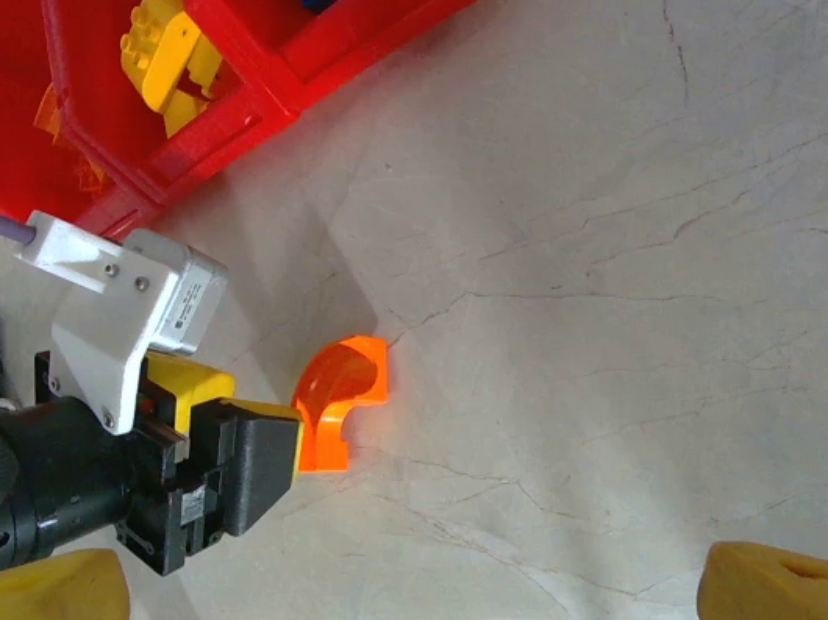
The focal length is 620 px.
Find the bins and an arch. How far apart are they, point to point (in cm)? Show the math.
Bins: pixel (246, 105), depth ≈ 30.3 cm
Arch: pixel (335, 397), depth ≈ 29.8 cm
Difference across the image ≈ 15.1 cm
Depth difference = 30.3 - 29.8 = 0.5 cm
Distance = sqrt(difference across the image^2 + depth difference^2) = sqrt(15.1^2 + 0.5^2) = 15.1 cm
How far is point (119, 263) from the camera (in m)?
0.214
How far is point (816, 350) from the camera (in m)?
0.199
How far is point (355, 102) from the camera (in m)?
0.314
